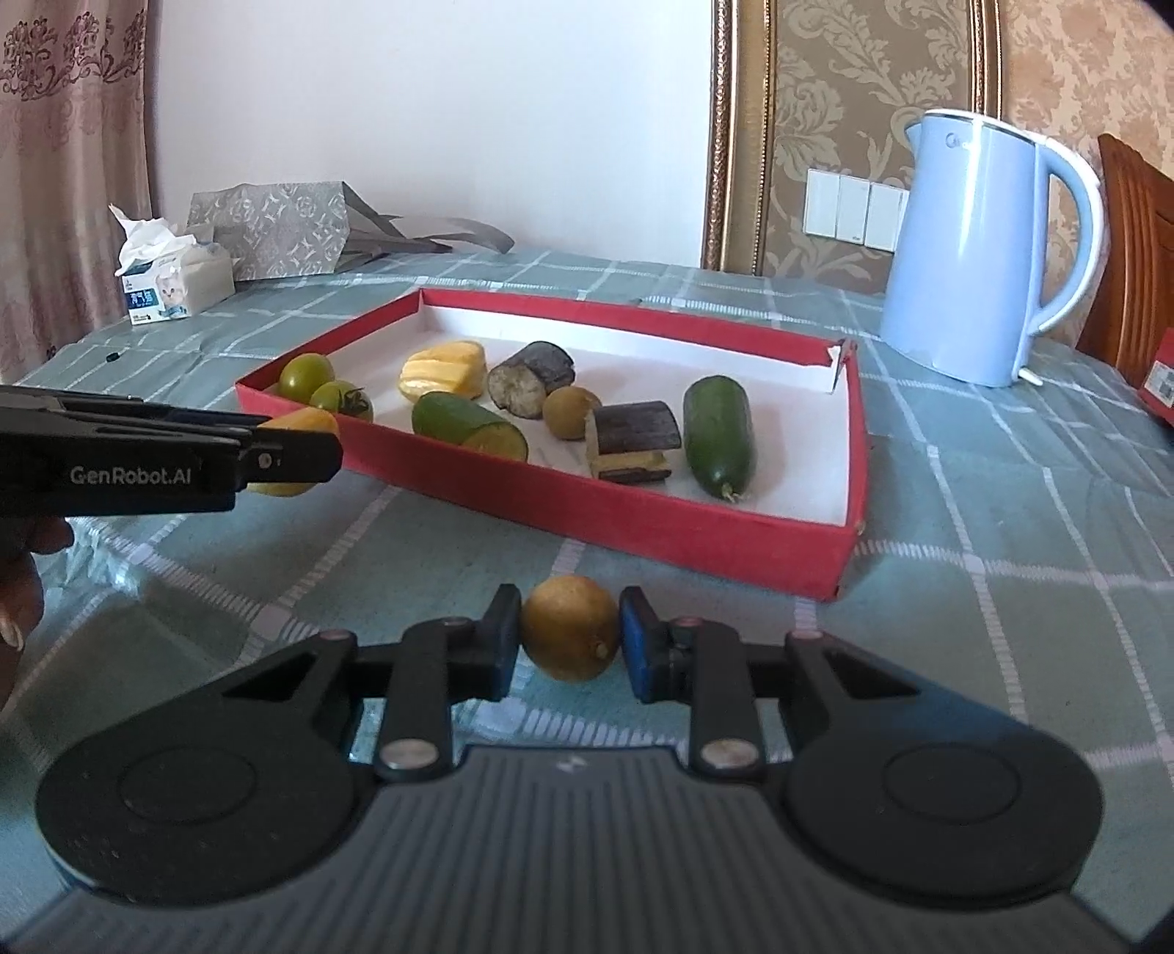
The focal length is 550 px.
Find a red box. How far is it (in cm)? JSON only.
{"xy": [789, 538], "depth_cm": 17.1}
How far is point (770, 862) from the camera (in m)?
0.039
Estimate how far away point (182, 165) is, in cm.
87.4
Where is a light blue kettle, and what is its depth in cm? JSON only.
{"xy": [963, 310], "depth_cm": 35.4}
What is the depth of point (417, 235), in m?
0.674
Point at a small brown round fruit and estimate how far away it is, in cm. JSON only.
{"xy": [569, 614], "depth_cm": 12.6}
